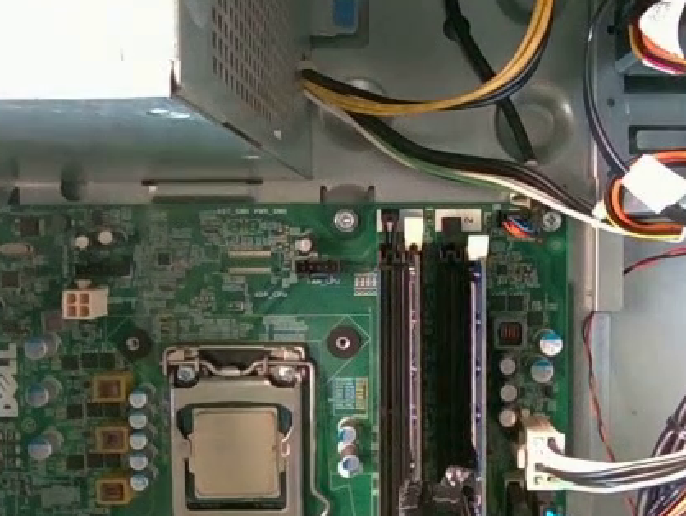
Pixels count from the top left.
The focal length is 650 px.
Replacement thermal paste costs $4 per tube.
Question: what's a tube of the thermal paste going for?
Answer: It's $4 per tube.

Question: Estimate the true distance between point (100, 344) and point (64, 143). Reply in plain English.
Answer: I'd say 11.3 centimeters.

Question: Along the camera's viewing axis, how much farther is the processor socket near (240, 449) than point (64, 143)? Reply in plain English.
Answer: Estimated 8.6 centimeters.

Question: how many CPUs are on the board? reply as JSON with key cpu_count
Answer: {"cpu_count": 1}

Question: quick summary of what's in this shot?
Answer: The inside of an open desktop computer case, with a green motherboard, a metal power supply box and several bundles of cables.

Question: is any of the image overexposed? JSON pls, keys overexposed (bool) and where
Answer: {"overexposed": true, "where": "top of the metal box at upper left"}

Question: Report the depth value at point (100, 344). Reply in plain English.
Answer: That's 24.1 centimeters.

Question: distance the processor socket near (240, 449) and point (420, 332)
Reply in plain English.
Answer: Around 7.6 centimeters.

